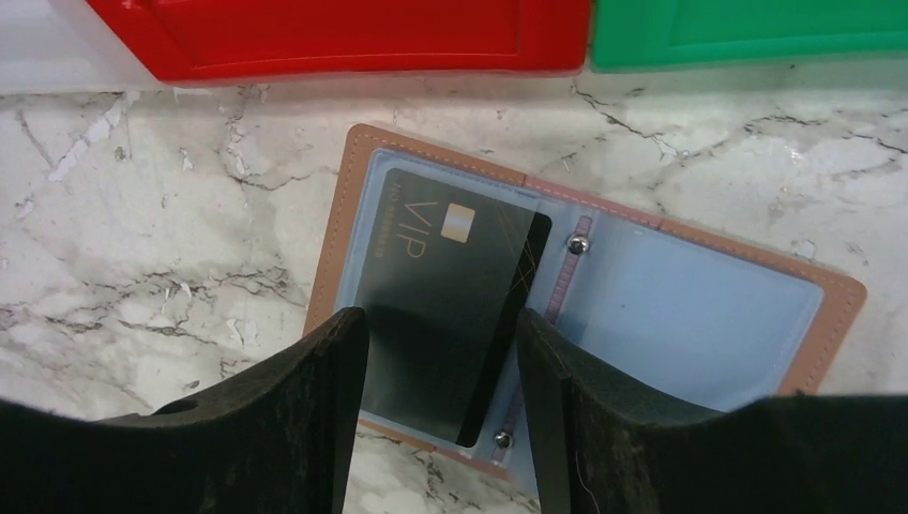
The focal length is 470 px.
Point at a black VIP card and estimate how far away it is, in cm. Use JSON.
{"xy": [458, 241], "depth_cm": 15.1}
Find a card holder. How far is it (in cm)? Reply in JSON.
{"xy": [710, 315], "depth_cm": 13.9}
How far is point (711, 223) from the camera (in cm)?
13.7
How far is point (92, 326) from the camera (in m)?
0.199
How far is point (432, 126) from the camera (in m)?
0.150
